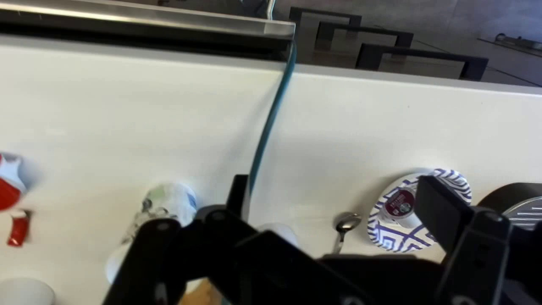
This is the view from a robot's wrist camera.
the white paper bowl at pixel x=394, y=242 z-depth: 47 centimetres
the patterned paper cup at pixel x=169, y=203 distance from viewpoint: 34 centimetres
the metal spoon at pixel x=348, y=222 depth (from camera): 45 centimetres
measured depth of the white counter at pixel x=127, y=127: 34 centimetres
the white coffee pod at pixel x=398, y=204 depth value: 42 centimetres
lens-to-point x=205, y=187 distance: 39 centimetres
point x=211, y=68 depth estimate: 32 centimetres
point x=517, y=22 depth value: 129 centimetres
